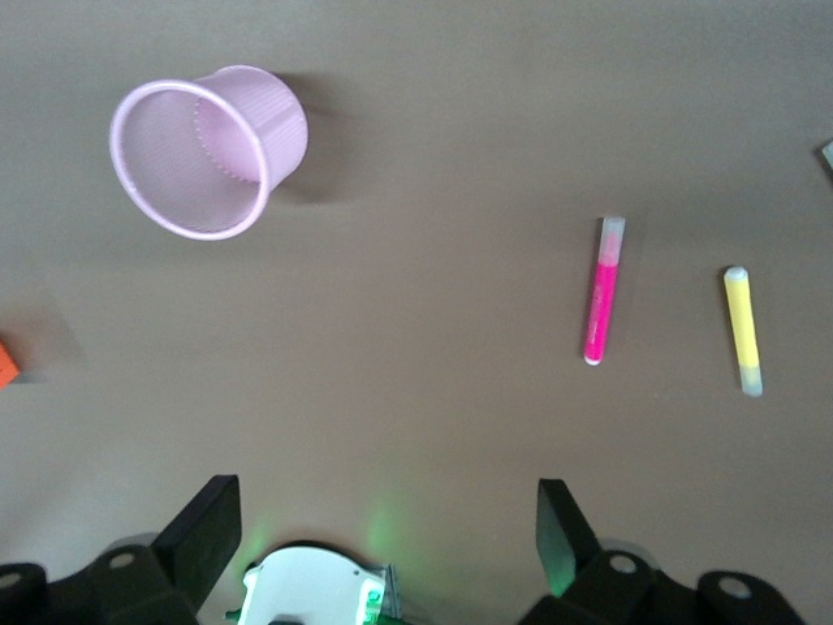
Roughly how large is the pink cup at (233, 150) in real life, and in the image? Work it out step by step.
True span ~ 12.3 cm
Opposite edges: (117, 174), (307, 136)
Span in the image = sqrt((307 - 117)**2 + (174 - 136)**2) = 194 px
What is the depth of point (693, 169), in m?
0.35
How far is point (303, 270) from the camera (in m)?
0.42
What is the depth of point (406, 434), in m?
0.51
